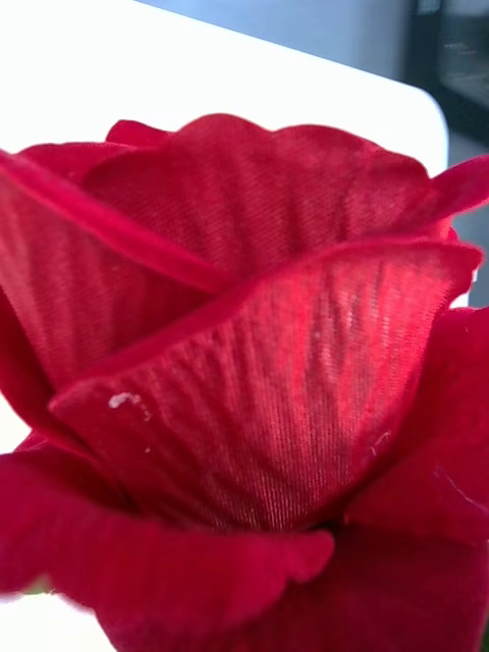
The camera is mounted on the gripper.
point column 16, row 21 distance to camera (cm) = 25
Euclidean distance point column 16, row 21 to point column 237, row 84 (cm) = 15
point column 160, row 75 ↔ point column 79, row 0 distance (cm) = 6
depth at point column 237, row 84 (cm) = 32
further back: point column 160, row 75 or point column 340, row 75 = point column 340, row 75
